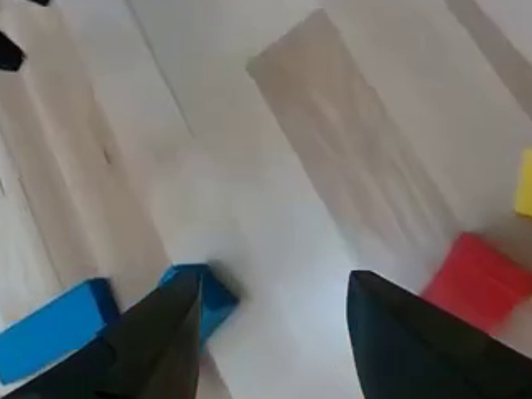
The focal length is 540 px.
If one person said the blue block near x=63, y=327 is left of the red block near x=480, y=287 and another said the red block near x=480, y=287 is left of the blue block near x=63, y=327, which claim would be right, the first claim or the second claim?
Answer:
the first claim
Which side of the photo is the blue block near x=63, y=327 on, right or left?
Answer:
left
Cropping away the half of the image without the red block near x=480, y=287, which half would be kept, right or left?
Answer:
right
